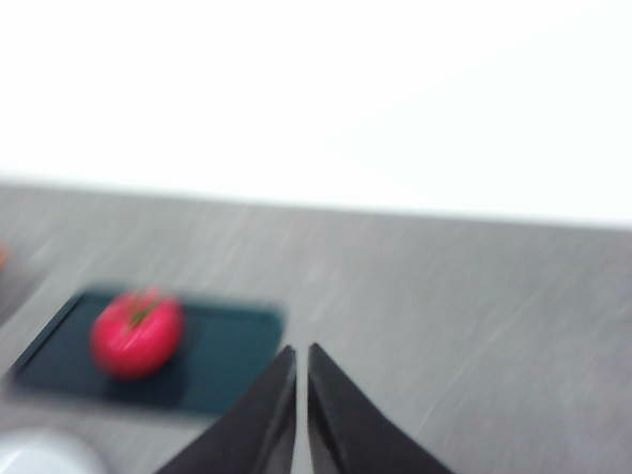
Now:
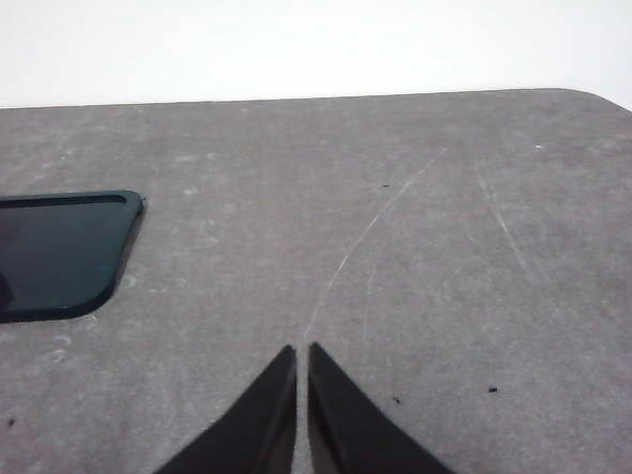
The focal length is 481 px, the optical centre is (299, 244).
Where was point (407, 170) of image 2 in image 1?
[500, 320]
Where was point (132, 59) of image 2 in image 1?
[286, 170]
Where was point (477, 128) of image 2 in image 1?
[575, 277]
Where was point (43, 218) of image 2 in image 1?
[217, 324]
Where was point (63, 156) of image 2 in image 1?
[229, 257]
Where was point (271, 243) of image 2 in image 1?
[376, 381]
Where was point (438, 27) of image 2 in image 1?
[556, 172]
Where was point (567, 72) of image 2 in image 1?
out of view
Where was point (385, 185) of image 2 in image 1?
[477, 335]
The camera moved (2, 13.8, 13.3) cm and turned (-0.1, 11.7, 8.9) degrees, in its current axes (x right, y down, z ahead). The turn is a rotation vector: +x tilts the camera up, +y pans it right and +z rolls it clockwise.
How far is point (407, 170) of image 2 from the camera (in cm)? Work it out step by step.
Same point in image 1: (500, 320)
Lens distortion: small
With the camera's turn undone = (500, 320) rotated by (0.1, -11.7, -8.9) degrees = (401, 292)
Parallax in y = 292 − 170 = 122 px
Pixels from centre = 292 − 244 = 48 px
Depth = (focal length × move down − pixels from centre × move ahead) / parallax = (481 × 13.8 − 48 × 13.3) / 122 = (6637.8 − 638.4) / 122 = 5999.4 / 122 = 49.2 cm
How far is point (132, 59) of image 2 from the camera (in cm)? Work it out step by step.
Same point in image 1: (286, 170)
Lens distortion: small
With the camera's turn undone = (286, 170) rotated by (0.1, -11.7, -8.9) degrees = (174, 178)
Parallax in y = 178 − 59 = 119 px
Pixels from centre = 178 − 244 = -66 px
Depth = (focal length × move down − pixels from centre × move ahead) / parallax = (481 × 13.8 − (-66) × 13.3) / 119 = (6637.8 − (-877.8)) / 119 = 7515.6 / 119 = 63.2 cm
